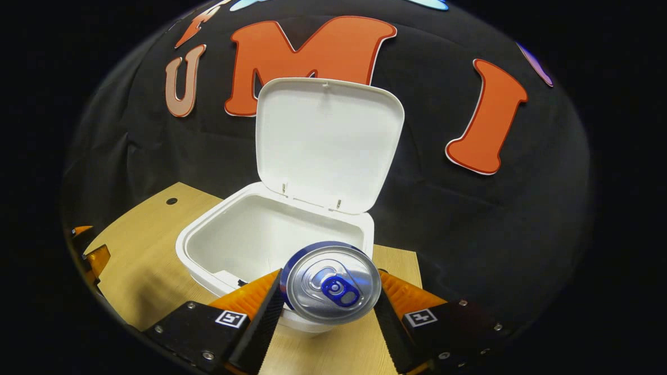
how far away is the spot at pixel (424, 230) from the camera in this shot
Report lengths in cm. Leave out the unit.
46.6
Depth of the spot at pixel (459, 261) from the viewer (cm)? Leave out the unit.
43.6
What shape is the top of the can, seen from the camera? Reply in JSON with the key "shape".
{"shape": "round"}
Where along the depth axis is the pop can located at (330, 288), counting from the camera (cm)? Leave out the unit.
9.2
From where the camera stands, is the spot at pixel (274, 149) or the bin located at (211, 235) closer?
bin located at (211, 235)
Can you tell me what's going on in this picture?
A gripper with orange and black fingers holds a drink can in front of an open white bin on a wooden table, with colorful letters on a black cloth behind.
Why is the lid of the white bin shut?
It isn't shut; the lid is open.
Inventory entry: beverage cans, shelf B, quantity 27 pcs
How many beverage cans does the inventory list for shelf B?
The inventory lists 27 pcs of beverage cans on shelf B.
